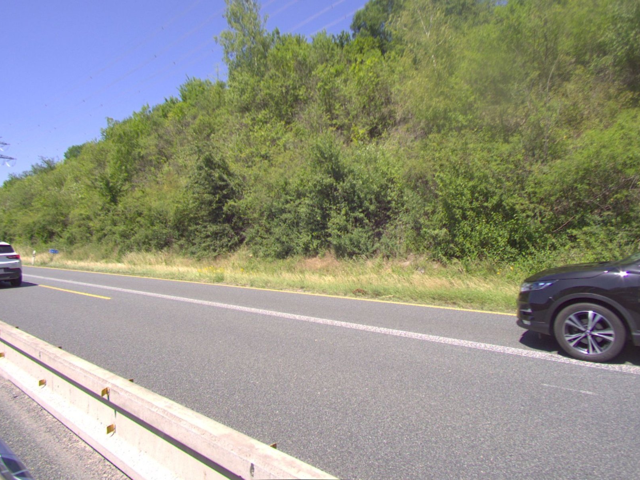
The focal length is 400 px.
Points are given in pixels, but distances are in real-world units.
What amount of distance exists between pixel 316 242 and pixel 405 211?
363cm

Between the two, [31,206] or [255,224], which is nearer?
[255,224]

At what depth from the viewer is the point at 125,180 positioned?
34.6 m

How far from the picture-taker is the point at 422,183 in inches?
621

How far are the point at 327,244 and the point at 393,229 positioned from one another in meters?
2.73

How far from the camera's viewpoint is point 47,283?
15345 mm

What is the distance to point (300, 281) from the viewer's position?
40.6ft

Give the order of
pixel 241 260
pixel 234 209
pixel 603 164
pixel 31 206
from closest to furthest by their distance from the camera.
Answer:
1. pixel 603 164
2. pixel 241 260
3. pixel 234 209
4. pixel 31 206

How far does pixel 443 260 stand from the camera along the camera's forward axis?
12.4 metres

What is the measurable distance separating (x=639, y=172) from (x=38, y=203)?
4720cm

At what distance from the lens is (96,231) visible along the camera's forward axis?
29.2m

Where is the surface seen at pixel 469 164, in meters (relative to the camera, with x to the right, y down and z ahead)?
(4.51, -2.21, 12.27)

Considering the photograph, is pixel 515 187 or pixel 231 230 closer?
pixel 515 187

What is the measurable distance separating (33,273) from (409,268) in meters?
12.0

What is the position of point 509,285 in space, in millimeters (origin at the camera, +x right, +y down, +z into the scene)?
(4744, 1109, 10207)

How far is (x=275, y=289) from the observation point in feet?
41.6

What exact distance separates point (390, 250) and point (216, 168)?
1043 centimetres

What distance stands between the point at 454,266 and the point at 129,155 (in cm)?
3223

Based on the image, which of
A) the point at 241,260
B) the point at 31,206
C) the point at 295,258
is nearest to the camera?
the point at 295,258

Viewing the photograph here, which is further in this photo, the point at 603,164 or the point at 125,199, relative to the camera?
the point at 125,199

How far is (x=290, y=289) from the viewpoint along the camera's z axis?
481 inches

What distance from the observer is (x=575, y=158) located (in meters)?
11.0

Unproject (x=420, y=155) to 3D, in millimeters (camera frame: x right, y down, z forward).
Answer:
(3635, -2986, 14670)
